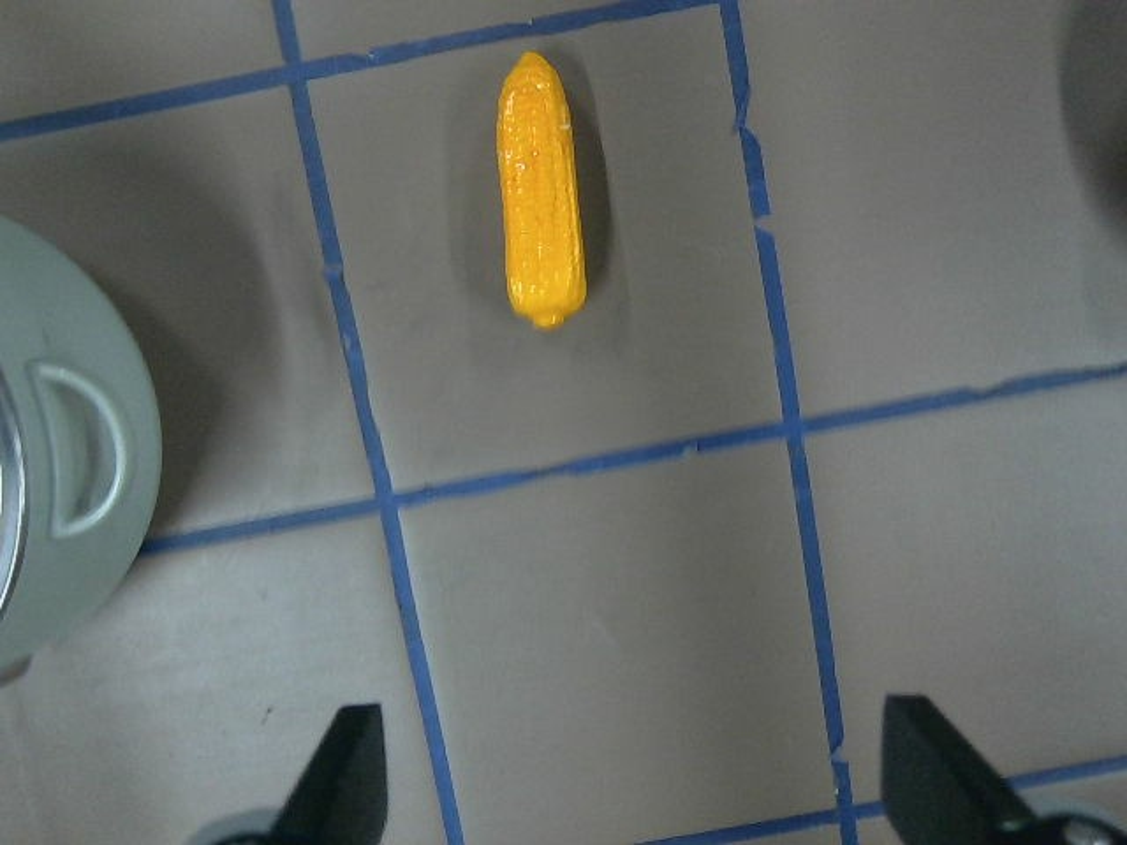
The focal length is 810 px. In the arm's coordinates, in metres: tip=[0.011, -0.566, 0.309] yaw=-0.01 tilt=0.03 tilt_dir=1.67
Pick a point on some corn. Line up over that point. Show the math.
Corn: at (546, 273)
Going straight down, the gripper lands at: (592, 491)
Gap right in the picture ≈ -0.022 m
Gap up in the picture ≈ 0.118 m
Picture right, in the arm's axes = (cos(yaw), sin(yaw)) = (cos(-0.01), sin(-0.01)) = (1.000, -0.010)
Picture up, in the arm's axes = (-sin(yaw), cos(yaw)) = (0.010, 1.000)
Move = gap right * picture right + gap up * picture up = -0.022 * (1.000, -0.010) + 0.118 * (0.010, 1.000) = (-0.021, 0.118) m
New position = tip + move = (0.011, -0.566) + (-0.021, 0.118) = (-0.010, -0.448) m
Distance to move = sqrt((-0.021)^2 + 0.118^2) = 0.120 m
Lined up before the move (within 0.02 m)? 0.120 >= 0.02, so no
